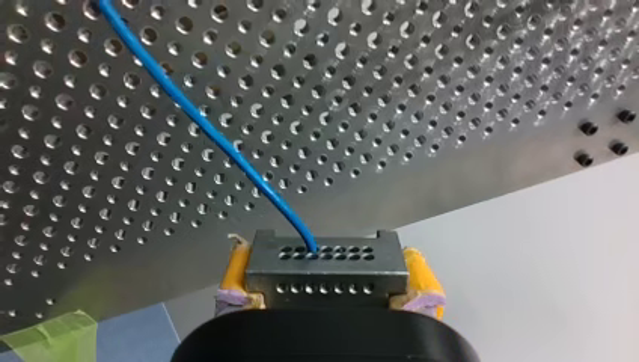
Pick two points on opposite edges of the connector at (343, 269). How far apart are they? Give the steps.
Physical size ≈ 4.0 cm
Edge pixels: (246, 269), (406, 269)
Apparent size = 406 − 246 = 160 px
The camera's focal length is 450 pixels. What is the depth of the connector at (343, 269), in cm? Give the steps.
Depth = focal length × physical size / apparent size = 450 × 4.0 / 160 = 11.2 cm
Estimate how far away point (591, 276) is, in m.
0.78
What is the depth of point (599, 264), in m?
0.78
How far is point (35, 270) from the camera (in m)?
0.33
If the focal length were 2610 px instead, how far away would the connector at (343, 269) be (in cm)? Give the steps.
Depth = focal length × physical size / apparent size = 2610 × 4.0 / 160 = 65.2 cm
